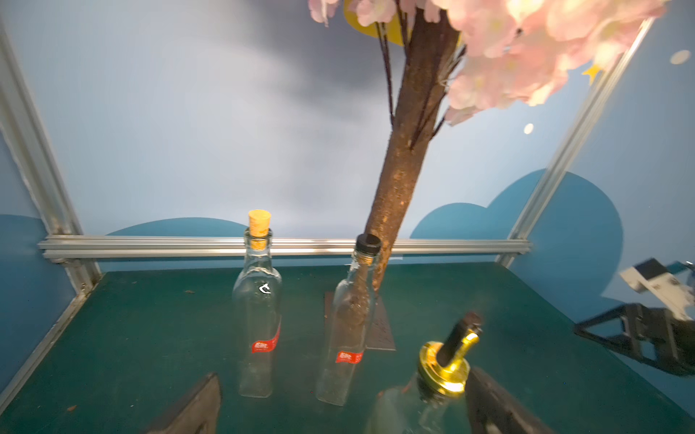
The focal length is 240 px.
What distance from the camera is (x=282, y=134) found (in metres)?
0.492

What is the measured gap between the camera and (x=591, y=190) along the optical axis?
0.648 metres

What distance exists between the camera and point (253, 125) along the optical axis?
46.9 centimetres

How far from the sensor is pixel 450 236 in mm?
773

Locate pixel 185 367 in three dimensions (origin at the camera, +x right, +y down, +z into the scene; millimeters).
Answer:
(-244, 192, 378)

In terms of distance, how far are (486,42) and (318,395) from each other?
43.3 cm

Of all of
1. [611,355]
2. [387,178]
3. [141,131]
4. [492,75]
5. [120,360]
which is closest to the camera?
[492,75]

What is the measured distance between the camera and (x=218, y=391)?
0.290ft

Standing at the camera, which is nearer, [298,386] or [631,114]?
[298,386]

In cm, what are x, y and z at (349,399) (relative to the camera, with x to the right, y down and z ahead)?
(1.0, 24.3, 38.8)

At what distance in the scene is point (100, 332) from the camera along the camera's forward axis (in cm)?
39.8

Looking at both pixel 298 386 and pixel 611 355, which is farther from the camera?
pixel 611 355

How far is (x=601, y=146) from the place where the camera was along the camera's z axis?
0.632 metres

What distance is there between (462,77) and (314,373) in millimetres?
424

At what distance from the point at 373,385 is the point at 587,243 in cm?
68.9

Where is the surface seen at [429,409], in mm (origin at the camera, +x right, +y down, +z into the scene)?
(61, 113, 169)

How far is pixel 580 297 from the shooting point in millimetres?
667

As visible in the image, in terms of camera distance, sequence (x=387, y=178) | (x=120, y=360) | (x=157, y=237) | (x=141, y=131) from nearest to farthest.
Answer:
(x=387, y=178), (x=120, y=360), (x=141, y=131), (x=157, y=237)

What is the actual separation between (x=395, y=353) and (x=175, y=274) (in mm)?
488

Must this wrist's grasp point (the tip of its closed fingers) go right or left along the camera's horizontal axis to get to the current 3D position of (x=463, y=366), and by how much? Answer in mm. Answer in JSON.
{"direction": "right", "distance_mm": 79}

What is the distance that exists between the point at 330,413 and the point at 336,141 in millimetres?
470

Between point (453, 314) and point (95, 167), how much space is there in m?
0.780

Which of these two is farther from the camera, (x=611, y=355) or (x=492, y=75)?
(x=611, y=355)

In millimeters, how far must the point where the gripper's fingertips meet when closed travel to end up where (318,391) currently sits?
333

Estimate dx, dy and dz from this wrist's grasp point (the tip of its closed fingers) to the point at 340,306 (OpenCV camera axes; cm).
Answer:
(-0.3, 2.9, 19.7)

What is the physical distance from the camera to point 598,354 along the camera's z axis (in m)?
0.568

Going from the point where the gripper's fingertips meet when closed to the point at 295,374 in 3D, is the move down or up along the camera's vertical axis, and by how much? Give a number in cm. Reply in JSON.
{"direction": "down", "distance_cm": 16.4}
